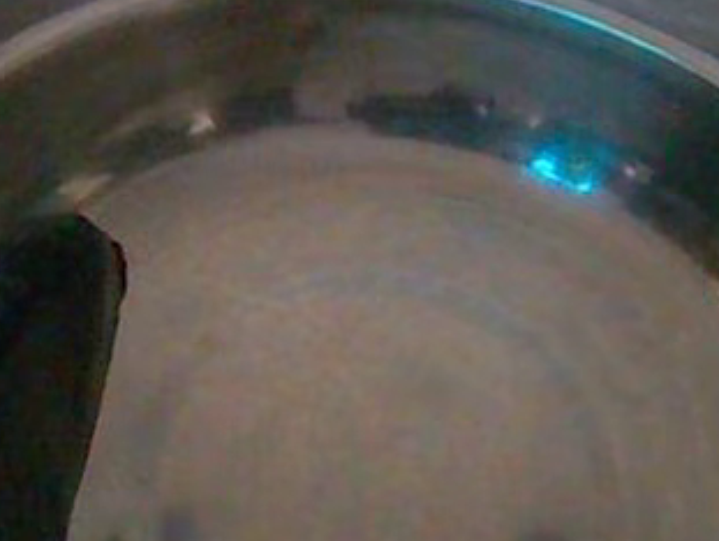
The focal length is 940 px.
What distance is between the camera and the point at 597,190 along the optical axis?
15.4 cm

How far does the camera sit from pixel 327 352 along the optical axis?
0.14 meters

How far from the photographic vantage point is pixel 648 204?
5.95 inches

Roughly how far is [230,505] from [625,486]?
0.06 m

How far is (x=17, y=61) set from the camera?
0.461ft

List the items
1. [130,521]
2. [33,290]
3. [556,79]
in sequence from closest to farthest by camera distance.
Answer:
[33,290], [130,521], [556,79]

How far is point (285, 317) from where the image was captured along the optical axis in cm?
14.7

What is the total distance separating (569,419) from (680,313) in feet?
0.08

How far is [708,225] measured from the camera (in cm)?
14.8

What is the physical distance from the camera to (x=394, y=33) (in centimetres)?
15.6

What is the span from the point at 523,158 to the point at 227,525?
0.08 meters

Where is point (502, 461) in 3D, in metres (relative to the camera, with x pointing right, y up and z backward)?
(0.021, -0.027, -0.136)

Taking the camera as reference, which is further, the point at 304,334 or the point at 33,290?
the point at 304,334

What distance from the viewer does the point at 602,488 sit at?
13.3 centimetres

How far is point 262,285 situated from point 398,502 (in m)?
0.04

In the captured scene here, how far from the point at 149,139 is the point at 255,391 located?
0.05 meters

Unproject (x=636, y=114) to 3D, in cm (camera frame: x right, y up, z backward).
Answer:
(4.5, 2.5, -15.1)

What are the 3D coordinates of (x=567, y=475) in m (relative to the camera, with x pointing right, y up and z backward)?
(0.030, -0.029, -0.134)

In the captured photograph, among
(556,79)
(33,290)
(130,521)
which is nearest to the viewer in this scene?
(33,290)

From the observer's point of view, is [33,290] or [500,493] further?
[500,493]

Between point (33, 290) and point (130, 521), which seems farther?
point (130, 521)

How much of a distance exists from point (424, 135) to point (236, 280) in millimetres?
41

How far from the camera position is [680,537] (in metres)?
0.13
